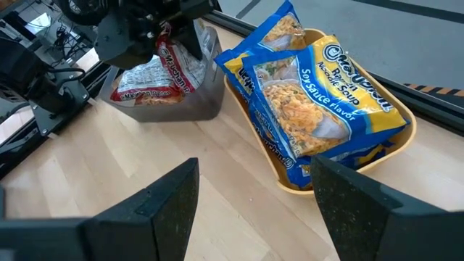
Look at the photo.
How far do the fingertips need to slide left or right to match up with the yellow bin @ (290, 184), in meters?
0.051 m right
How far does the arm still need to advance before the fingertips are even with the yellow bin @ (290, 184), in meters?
approx. 0.113 m
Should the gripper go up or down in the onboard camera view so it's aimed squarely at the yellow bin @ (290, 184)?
down
